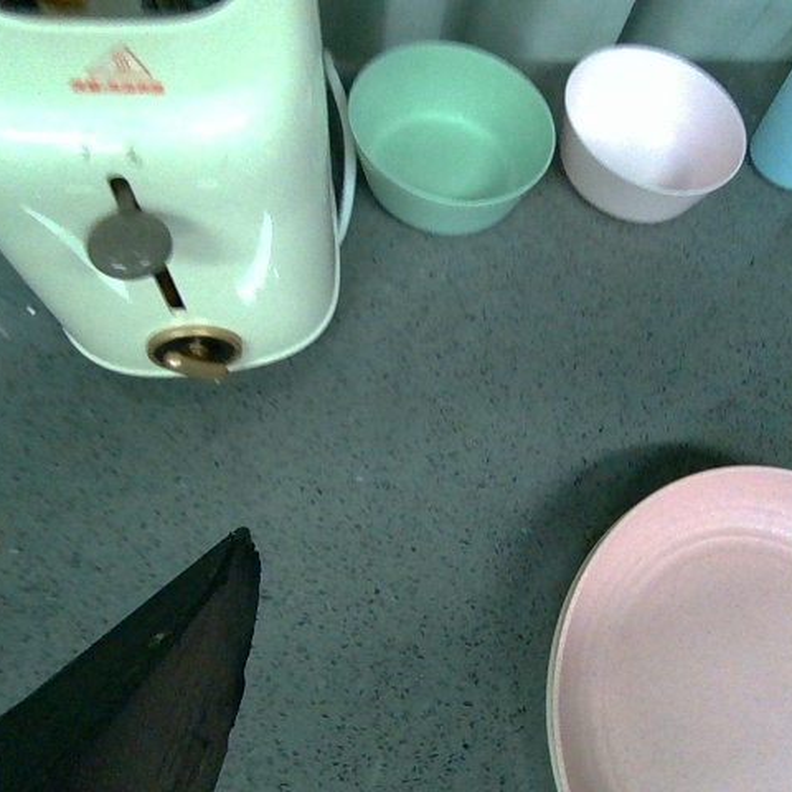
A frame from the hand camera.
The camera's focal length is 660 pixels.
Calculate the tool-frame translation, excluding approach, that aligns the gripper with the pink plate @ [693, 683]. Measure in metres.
0.102 metres to the right and 0.205 metres down

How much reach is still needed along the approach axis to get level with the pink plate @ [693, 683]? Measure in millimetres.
129 millimetres

